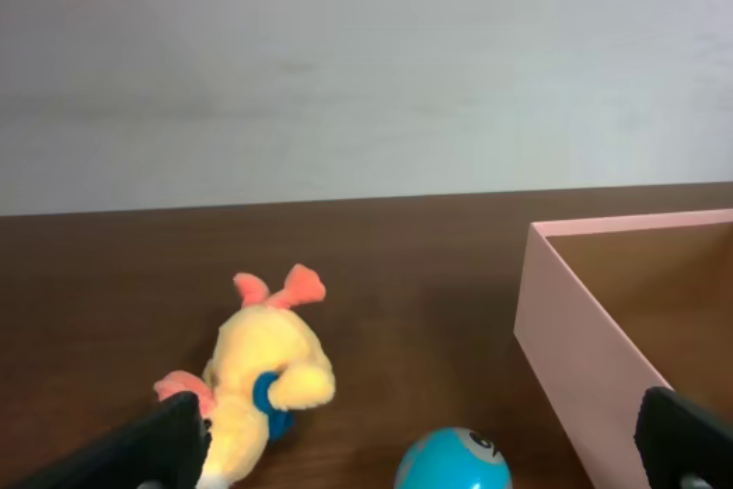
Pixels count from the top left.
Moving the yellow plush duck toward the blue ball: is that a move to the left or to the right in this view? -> right
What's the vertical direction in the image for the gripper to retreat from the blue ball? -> up
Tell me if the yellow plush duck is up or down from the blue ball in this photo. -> up
